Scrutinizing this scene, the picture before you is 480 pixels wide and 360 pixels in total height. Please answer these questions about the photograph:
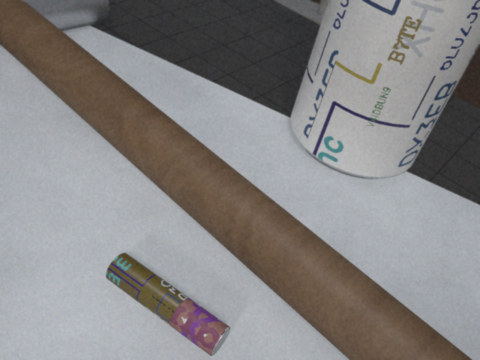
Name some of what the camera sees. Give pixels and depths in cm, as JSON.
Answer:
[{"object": "battery", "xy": [168, 303], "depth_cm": 16.2}]

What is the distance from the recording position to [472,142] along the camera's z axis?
0.296 meters

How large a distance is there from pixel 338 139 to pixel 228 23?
0.501 feet

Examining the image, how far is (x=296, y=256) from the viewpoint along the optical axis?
0.553ft

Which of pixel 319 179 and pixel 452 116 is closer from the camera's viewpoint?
pixel 319 179

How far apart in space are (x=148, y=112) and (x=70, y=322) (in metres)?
0.087

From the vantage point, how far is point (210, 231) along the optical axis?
7.39 inches

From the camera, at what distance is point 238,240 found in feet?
0.583

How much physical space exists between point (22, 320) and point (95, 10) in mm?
189

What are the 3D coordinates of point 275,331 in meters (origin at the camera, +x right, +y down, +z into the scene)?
(0.012, 0.051, 0.174)

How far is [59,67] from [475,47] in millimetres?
175

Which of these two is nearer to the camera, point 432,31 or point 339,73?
point 432,31

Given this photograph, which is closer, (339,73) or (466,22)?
(466,22)

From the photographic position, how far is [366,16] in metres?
0.199

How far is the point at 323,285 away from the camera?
0.163 metres

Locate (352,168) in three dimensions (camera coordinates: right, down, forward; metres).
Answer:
(0.052, -0.005, 0.238)

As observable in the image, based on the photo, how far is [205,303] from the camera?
0.176 m

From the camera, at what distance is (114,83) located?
0.217m
